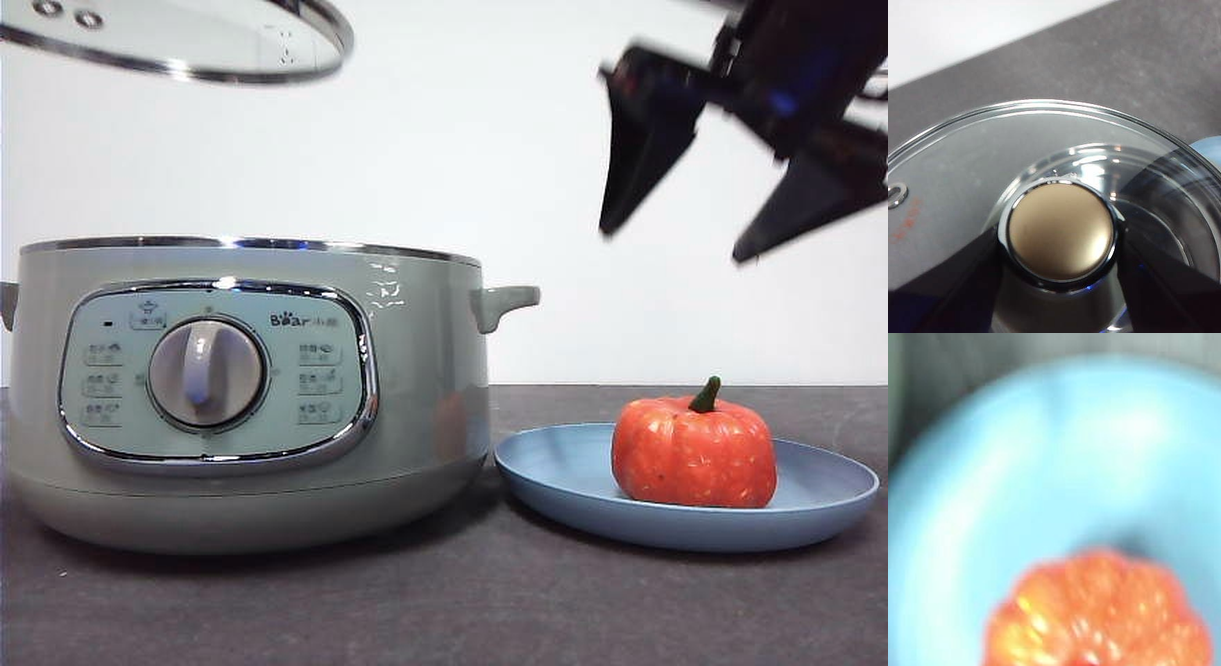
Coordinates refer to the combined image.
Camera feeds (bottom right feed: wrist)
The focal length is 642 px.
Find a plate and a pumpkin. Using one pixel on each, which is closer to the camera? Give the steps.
Plate: at (1094, 449), depth ≈ 28.1 cm
Pumpkin: at (1097, 651), depth ≈ 19.9 cm
Depths: 19.9 < 28.1
Answer: pumpkin
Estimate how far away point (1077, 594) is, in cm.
20.7
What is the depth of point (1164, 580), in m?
0.211
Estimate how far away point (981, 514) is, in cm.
27.7
